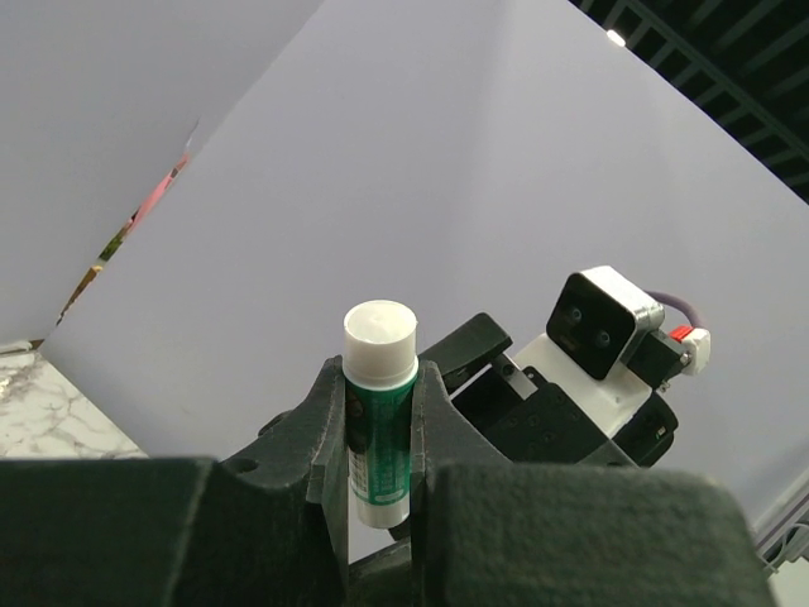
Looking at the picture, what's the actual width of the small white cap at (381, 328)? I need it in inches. 0.7 inches
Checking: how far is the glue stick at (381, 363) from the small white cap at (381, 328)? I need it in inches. 0.3 inches
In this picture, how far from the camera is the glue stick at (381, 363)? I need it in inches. 4.6 inches
